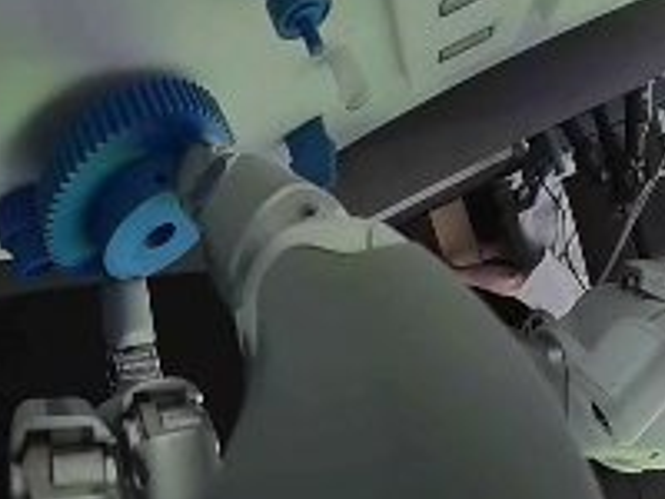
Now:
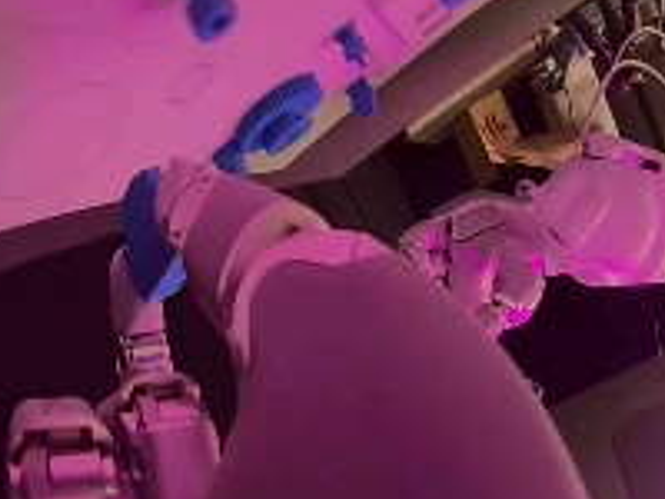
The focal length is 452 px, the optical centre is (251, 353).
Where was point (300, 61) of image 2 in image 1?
[171, 7]
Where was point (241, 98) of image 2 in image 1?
[9, 77]
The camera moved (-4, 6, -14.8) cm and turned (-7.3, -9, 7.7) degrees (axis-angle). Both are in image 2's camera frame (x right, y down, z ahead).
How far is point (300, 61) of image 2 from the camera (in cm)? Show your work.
Match in image 1: (171, 7)
Lens distortion: too large to triangulate
Estimated depth ≈ 23.0 cm
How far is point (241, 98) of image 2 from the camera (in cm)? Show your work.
Match in image 1: (9, 77)
Lens distortion: too large to triangulate
Estimated depth ≈ 23.3 cm
